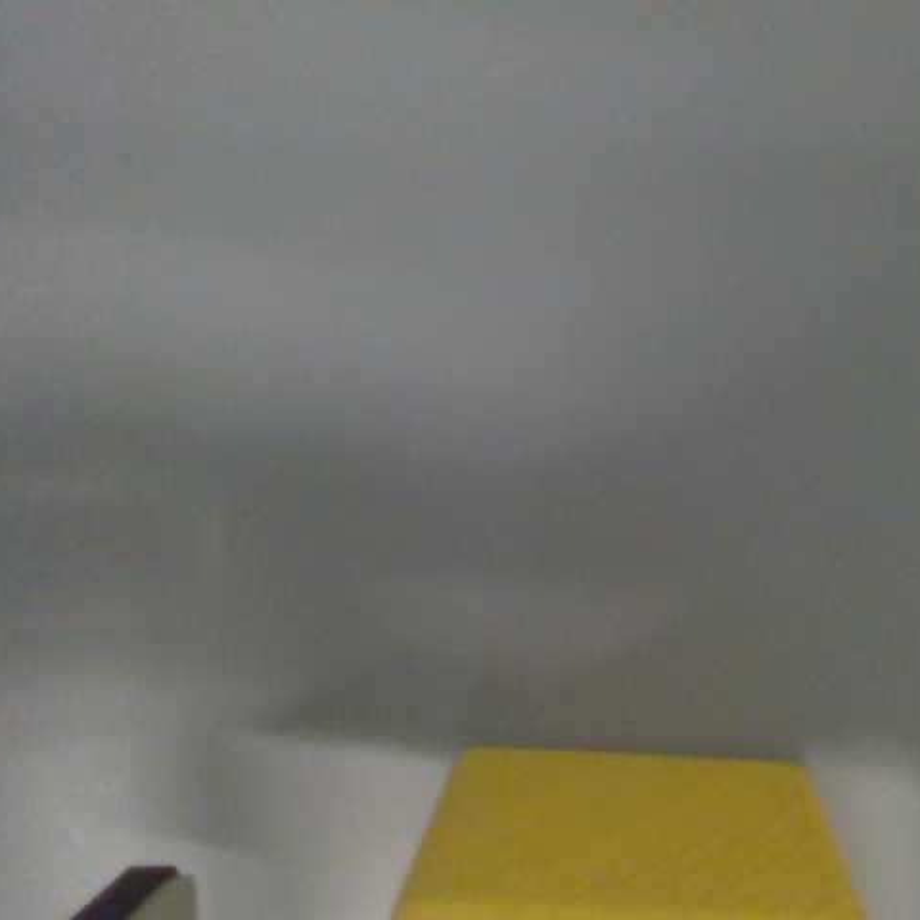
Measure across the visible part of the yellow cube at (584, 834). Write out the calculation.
Physical size ~ 4.3 cm
Endpoints: (428, 834), (830, 834)
Size in pixels = 830 - 428 = 402 px
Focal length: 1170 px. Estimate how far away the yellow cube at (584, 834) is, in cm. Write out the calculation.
Distance from the camera = focal length * physical size / size in pixels = 1170 * 4.3 / 402 = 12.5 cm
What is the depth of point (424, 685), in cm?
14.6
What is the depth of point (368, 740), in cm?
14.7
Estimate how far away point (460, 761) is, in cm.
14.2
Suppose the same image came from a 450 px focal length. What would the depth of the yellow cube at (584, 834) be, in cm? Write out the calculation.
Distance from the camera = focal length * physical size / size in pixels = 450 * 4.3 / 402 = 4.8 cm
